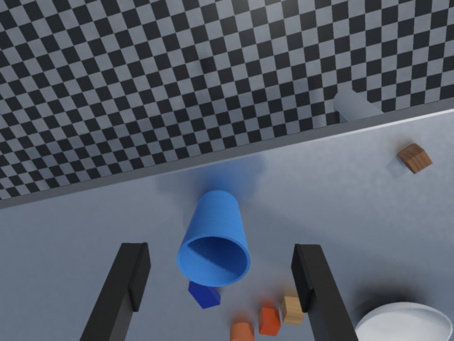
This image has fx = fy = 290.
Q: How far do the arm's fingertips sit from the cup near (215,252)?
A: 20.9 cm
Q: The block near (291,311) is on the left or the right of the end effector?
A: right
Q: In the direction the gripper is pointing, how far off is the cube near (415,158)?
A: 16.8 cm
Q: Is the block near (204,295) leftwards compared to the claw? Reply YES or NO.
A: YES
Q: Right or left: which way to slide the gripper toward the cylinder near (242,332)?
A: right
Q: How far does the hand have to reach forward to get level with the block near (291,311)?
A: 17.0 cm
